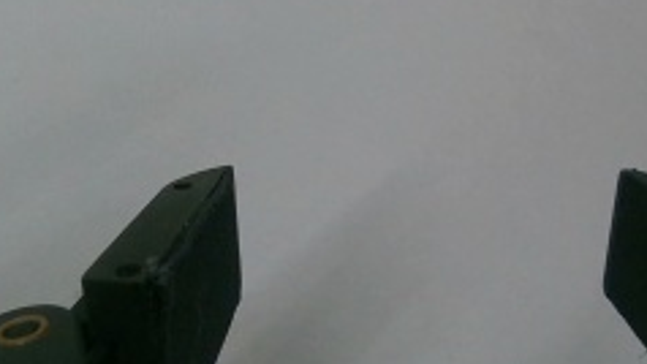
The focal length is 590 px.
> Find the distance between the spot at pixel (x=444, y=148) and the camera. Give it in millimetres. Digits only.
181
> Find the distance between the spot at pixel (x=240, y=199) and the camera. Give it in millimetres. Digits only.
161
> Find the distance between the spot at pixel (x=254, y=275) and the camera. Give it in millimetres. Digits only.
150
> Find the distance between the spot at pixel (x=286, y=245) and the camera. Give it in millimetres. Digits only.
156
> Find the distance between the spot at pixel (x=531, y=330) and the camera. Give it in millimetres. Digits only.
153
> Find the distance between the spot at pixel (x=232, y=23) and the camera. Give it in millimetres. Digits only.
195
